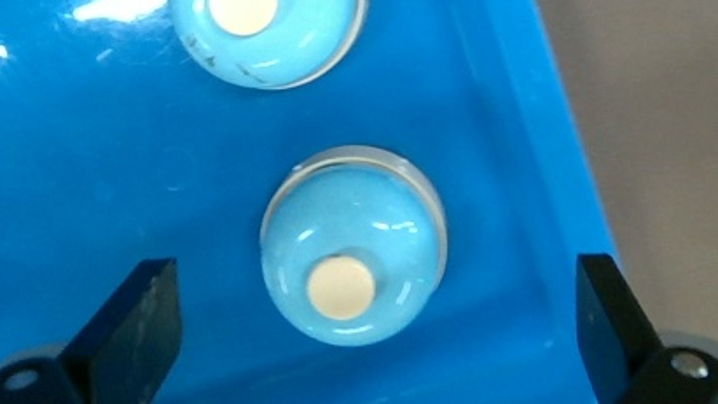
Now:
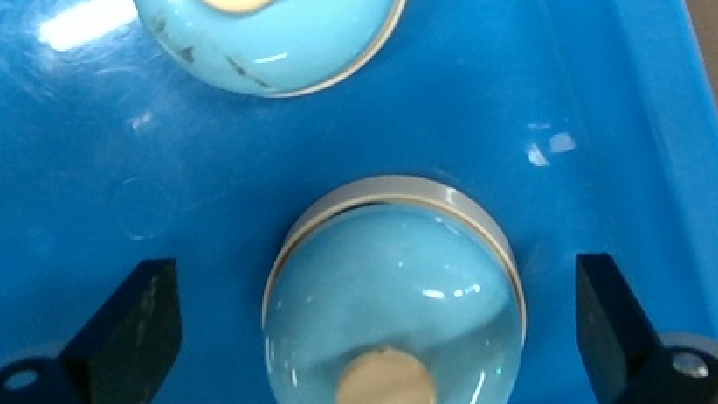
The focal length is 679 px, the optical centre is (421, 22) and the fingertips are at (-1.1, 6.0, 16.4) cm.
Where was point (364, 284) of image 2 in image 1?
[329, 215]
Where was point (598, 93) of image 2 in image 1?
[491, 88]
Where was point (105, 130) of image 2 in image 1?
[150, 112]
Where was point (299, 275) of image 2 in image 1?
[286, 210]
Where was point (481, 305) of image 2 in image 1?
[410, 233]
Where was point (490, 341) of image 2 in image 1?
[416, 260]
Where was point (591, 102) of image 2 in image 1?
[488, 96]
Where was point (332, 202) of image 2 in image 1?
[311, 162]
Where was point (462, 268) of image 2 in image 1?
[399, 209]
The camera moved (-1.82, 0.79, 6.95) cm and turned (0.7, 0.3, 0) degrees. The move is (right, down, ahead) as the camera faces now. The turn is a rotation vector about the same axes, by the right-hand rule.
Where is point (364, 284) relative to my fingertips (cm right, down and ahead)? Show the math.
In image 1: (329, 215)
Lens distortion: small
Corrected for the turn = (329, 215) rotated by (-0.7, -0.3, 0) degrees = (325, 224)
Disparity in y = 224 - 284 = -60 px
Pixels from centre = 224 - 22 = 202 px
Depth = (focal length · move down - pixels from centre · move ahead) / disparity = (679 · 0.79 - 202 · 6.95) / (-60) = (536.41 - 1403.9) / (-60) = -867.49 / (-60) = 14.5 cm
Right of the camera = (x - centre x) · depth / focal length = (364 - 421) · 14.5 / 679 = -1.2 cm
Down from the camera = (y - centre y) · depth / focal length = (284 - 22) · 14.5 / 679 = 5.6 cm
Offset = (right, down, depth) - fingertips = (-1.2, 5.6, 14.5) - (-1.1, 6.0, 16.4) = (-0.1, -0.4, -1.9) cm
Would the fingertips close on that exact spot? yes
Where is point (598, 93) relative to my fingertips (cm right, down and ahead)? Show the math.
In image 1: (491, 88)
Lens distortion: small
Corrected for the turn = (491, 88) rotated by (-0.7, -0.3, 0) degrees = (487, 96)
Disparity in x = 487 - 598 = -111 px
Pixels from centre = 487 - 421 = 66 px
Depth = (focal length · move right - pixels from centre · move ahead) / disparity = (679 · (-1.82) - 66 · 6.95) / (-111) = (-1235.78 - 458.7) / (-111) = -1694.48 / (-111) = 15.3 cm
Right of the camera = (x - centre x) · depth / focal length = (598 - 421) · 15.3 / 679 = 4.0 cm
Down from the camera = (y - centre y) · depth / focal length = (93 - 22) · 15.3 / 679 = 1.6 cm
Offset = (right, down, depth) - fingertips = (4.0, 1.6, 15.3) - (-1.1, 6.0, 16.4) = (5.1, -4.4, -1.1) cm
Would the fingertips close on that exact spot? no
